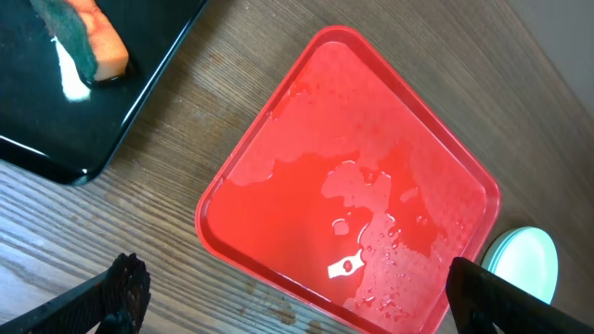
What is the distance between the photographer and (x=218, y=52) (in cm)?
30.8

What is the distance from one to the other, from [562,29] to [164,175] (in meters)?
0.611

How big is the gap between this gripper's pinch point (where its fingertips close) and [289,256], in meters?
0.274

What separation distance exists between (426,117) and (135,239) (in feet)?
1.251

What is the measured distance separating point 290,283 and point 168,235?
6.03 inches

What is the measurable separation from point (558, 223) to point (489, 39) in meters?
0.387

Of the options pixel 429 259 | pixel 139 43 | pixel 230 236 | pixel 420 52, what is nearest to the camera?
pixel 139 43

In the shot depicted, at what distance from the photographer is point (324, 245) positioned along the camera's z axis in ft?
1.235

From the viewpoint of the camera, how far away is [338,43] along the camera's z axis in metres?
0.356

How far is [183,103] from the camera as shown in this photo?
300mm

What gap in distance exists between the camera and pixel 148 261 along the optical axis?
30.3cm

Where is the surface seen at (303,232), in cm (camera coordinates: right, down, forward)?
(0.7, 7.7, 36.4)

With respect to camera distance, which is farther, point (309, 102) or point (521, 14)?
point (521, 14)

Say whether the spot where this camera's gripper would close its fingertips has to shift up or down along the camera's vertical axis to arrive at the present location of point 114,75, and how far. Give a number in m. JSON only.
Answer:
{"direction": "up", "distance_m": 0.112}

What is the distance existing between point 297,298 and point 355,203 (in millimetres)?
136

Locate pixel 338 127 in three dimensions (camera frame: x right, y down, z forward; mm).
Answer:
(49, -49, 367)

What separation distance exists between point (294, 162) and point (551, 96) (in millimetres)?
501

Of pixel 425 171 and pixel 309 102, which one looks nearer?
pixel 309 102

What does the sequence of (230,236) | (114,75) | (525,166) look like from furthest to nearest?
1. (525,166)
2. (230,236)
3. (114,75)

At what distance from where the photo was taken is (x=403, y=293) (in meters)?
0.435

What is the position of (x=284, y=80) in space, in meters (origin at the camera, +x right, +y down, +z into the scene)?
(-0.014, -0.093, 0.320)

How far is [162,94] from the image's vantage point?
0.957 feet

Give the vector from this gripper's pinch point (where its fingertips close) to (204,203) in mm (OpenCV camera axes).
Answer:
(-95, 3, 214)

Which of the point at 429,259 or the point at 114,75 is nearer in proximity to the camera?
the point at 114,75

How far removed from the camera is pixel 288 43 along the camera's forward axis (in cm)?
33.6

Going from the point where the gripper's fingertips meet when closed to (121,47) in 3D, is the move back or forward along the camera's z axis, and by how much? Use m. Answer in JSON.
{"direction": "forward", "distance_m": 0.143}

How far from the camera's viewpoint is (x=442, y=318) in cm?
45.5
